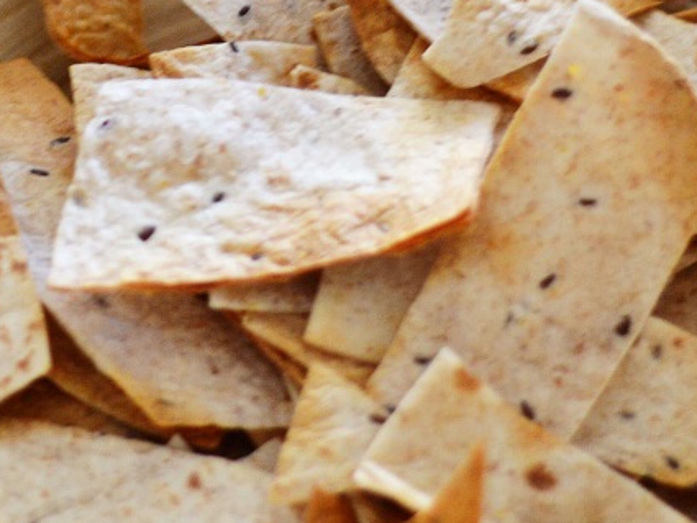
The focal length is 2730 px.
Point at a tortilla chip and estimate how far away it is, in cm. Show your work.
Pixel: (258, 181)
Endpoints: (64, 209), (486, 156)
Size in pixels = √((486 - 64)² + (209 - 156)²) = 425 px
Physical size ≈ 7.3 cm
Depth = focal length × physical size / size in pixels = 2730 × 7.3 / 425 = 46.9 cm
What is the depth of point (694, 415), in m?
0.460
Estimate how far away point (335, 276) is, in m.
0.466
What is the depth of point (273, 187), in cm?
47.2
